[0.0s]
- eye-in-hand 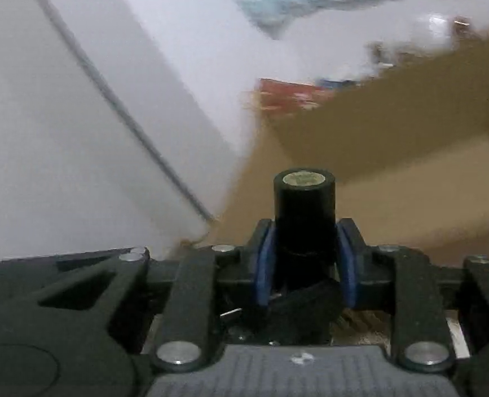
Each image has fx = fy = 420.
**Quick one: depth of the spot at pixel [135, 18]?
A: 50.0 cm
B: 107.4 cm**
B: 107.4 cm

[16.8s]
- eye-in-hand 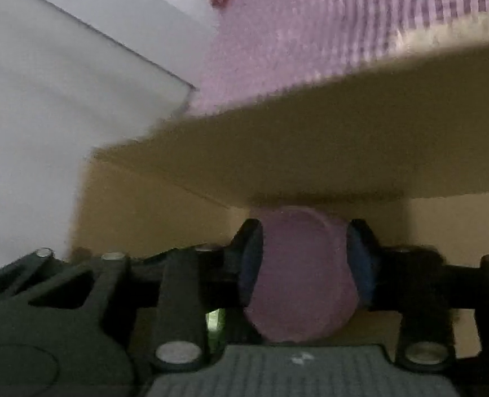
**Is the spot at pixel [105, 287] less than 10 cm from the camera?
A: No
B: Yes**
B: Yes

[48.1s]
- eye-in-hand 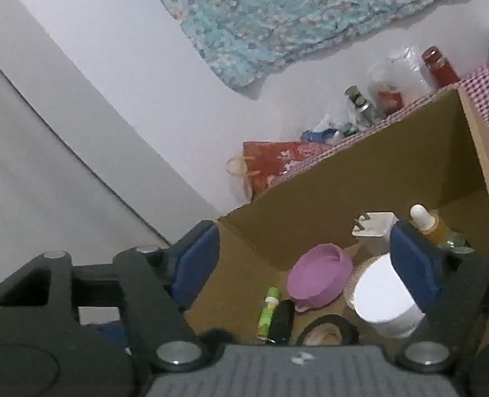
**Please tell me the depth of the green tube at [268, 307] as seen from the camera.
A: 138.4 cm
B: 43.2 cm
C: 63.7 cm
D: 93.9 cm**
B: 43.2 cm

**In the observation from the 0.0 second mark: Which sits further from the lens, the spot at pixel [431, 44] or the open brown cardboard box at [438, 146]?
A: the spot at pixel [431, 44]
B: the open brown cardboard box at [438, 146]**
A: the spot at pixel [431, 44]

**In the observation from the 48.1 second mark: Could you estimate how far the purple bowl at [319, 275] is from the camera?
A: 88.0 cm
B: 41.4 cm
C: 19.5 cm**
B: 41.4 cm

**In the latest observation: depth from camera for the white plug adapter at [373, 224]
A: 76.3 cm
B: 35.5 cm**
B: 35.5 cm

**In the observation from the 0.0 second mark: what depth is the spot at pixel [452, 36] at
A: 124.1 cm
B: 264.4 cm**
A: 124.1 cm

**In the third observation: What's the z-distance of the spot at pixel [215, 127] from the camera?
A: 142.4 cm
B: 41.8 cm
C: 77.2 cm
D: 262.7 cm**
A: 142.4 cm

